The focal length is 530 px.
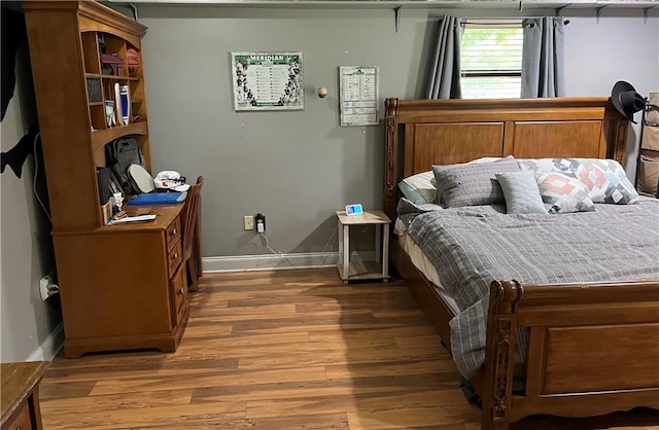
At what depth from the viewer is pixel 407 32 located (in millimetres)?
3947

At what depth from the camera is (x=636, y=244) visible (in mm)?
2736

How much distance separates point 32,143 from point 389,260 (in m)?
2.58

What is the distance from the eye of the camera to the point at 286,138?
4.05 meters

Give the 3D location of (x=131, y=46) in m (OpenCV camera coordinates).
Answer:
(-1.35, -1.14, 3.58)

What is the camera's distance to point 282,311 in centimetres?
351

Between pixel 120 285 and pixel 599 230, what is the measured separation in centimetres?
269

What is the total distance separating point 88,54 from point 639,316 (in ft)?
9.55

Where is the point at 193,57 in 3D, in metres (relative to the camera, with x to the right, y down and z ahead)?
(-1.00, -1.16, 3.85)

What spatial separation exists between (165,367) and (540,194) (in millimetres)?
2560

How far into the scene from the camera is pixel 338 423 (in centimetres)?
233

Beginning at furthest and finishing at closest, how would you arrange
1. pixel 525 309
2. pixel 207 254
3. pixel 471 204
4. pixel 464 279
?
pixel 207 254 → pixel 471 204 → pixel 464 279 → pixel 525 309

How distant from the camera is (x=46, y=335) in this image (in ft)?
9.49

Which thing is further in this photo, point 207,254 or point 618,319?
point 207,254

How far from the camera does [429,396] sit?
252cm

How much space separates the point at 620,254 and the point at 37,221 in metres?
2.99

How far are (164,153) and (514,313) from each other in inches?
115

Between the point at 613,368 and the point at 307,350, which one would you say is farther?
the point at 307,350

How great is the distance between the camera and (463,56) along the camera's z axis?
4020 mm

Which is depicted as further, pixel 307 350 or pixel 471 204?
pixel 471 204

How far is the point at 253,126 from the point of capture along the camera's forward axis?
401cm

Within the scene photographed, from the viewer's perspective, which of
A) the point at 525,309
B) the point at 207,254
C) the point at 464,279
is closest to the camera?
the point at 525,309

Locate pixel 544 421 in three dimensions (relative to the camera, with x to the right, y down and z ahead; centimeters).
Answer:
(93, 89, 228)
